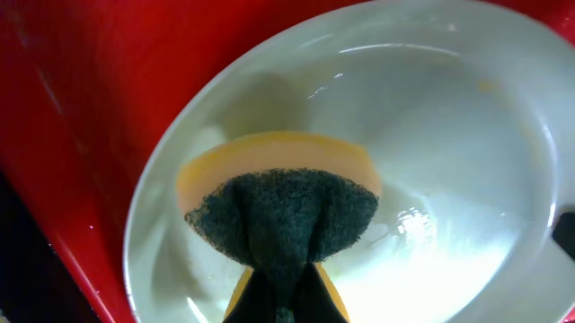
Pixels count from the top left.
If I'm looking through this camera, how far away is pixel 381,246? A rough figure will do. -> 12 centimeters
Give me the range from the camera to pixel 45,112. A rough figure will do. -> 9 centimeters
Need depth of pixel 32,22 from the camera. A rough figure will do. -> 9 centimeters
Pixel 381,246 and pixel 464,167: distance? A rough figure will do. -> 5 centimeters
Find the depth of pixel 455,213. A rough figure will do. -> 12 centimeters
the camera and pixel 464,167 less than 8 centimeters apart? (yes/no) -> No
